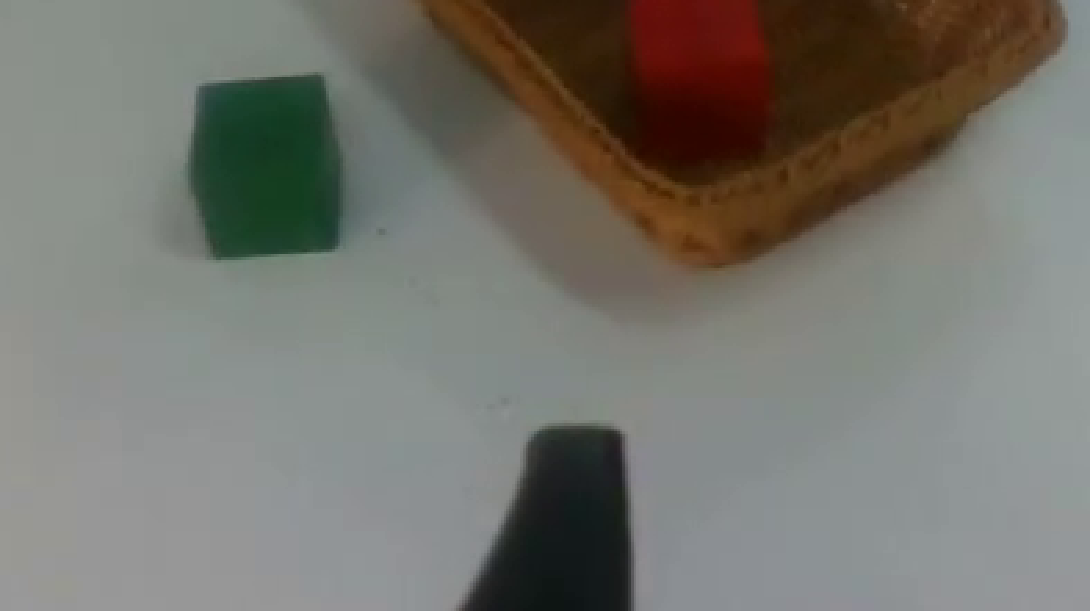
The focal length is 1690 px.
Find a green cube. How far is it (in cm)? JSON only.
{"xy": [264, 161], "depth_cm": 61.9}
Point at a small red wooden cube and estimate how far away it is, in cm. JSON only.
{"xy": [701, 70], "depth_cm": 63.0}
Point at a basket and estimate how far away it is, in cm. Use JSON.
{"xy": [897, 15], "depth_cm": 70.4}
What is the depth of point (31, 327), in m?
0.633
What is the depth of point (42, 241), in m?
0.665
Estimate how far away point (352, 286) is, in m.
0.639
